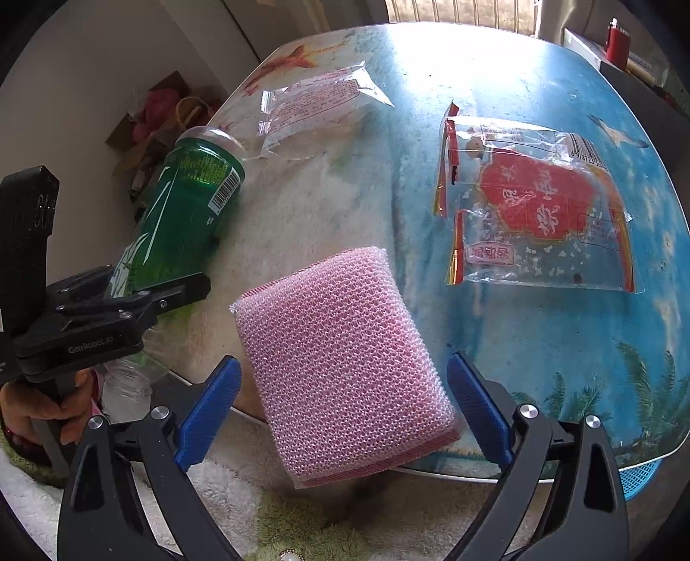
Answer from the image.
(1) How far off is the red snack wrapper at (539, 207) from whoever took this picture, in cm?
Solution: 11.2
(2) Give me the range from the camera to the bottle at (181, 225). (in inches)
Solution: 5.8
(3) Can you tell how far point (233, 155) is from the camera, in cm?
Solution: 16.0
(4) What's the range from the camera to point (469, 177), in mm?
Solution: 133
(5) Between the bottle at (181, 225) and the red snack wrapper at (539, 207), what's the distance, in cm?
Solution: 21.6
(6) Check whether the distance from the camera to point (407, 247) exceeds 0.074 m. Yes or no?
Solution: Yes.
